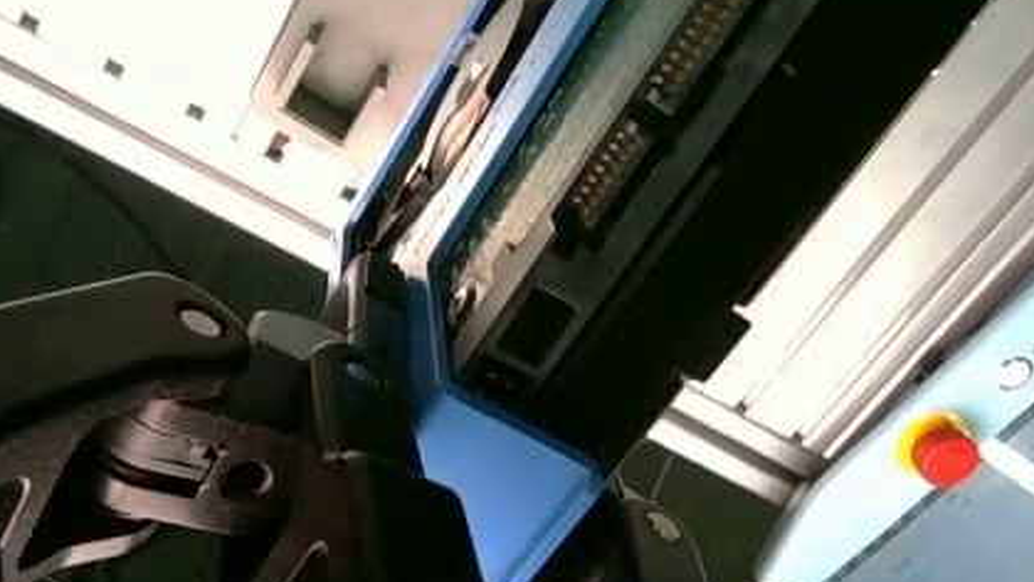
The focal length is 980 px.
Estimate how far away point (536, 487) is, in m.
0.127
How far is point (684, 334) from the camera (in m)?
0.120
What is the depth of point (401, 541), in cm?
8.9
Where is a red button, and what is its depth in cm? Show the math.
Position in the image: (943, 452)
Endpoints: (924, 477), (966, 435)
Size in the image = √((966 - 924)² + (477 - 435)²) = 59 px
Physical size ≈ 2.8 cm
Depth = focal length × physical size / size in the image = 980 × 2.8 / 59 = 46.5 cm
